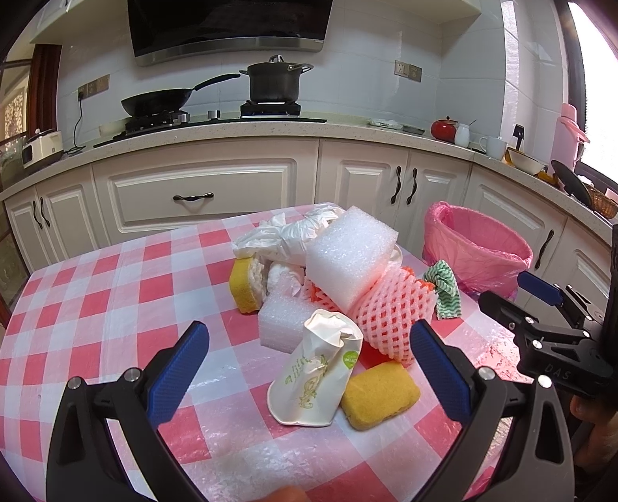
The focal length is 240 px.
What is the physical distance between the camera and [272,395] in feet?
0.59

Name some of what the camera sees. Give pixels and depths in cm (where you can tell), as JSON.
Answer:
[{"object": "white foam block", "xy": [350, 252], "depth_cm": 18.5}, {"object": "wok", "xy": [157, 100], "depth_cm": 62.5}, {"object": "pink foam net", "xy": [390, 315]}, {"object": "crushed paper cup", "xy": [315, 374], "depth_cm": 16.2}, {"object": "yellow sponge", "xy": [378, 394], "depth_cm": 17.1}, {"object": "black pot", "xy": [275, 81], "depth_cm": 69.7}]

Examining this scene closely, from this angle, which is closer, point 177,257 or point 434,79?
point 177,257

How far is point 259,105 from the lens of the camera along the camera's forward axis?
729 millimetres

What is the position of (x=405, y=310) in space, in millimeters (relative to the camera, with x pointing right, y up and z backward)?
(82, -51, -191)

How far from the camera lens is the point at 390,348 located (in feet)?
0.62

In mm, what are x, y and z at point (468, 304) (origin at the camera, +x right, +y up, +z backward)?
(249, -82, -314)

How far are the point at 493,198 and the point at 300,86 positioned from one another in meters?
0.99

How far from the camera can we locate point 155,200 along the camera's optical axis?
632mm

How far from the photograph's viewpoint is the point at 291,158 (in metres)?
0.65

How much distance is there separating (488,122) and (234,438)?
132.9 centimetres

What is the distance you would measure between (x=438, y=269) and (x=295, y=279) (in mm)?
203

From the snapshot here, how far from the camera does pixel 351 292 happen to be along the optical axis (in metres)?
0.19

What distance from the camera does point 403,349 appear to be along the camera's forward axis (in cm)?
18.9

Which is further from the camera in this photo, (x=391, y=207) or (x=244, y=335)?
(x=391, y=207)

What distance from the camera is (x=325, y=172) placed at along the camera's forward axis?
691 mm

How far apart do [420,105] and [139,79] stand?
154.6 centimetres

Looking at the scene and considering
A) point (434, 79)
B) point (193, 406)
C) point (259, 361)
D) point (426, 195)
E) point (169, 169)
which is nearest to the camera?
point (193, 406)
